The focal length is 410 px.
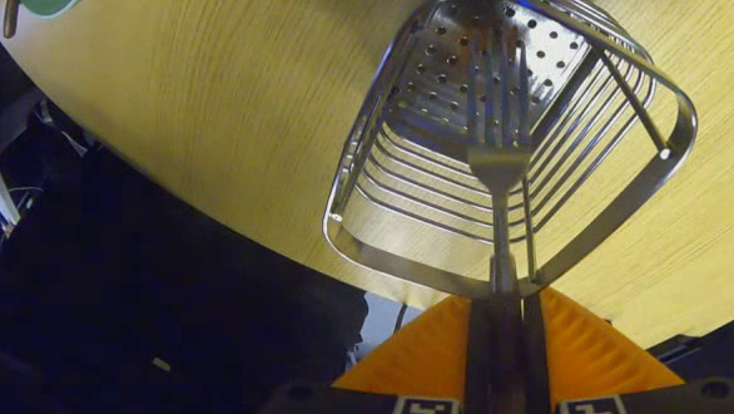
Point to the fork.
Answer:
(497,156)

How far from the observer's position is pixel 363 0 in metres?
0.156

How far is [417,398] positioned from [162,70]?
0.773ft

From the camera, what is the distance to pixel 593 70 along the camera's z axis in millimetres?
147

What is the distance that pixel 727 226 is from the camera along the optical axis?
0.190 meters

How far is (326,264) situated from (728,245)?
284 millimetres

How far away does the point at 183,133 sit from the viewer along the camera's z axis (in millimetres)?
247

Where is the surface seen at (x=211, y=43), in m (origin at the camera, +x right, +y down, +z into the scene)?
(-0.091, -0.090, 0.194)

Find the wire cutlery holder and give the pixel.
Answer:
(403, 212)

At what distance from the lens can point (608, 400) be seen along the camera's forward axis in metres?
0.064

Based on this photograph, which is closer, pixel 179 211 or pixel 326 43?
pixel 326 43

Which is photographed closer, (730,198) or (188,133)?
(730,198)

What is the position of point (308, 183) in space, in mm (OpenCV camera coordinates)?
(-35, -14, 241)

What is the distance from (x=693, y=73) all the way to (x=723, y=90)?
22 mm

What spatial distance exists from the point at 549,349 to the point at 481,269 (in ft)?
0.542

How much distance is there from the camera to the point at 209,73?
0.681 ft

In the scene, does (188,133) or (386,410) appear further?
(188,133)

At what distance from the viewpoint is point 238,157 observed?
0.801 feet

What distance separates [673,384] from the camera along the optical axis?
6.7 centimetres
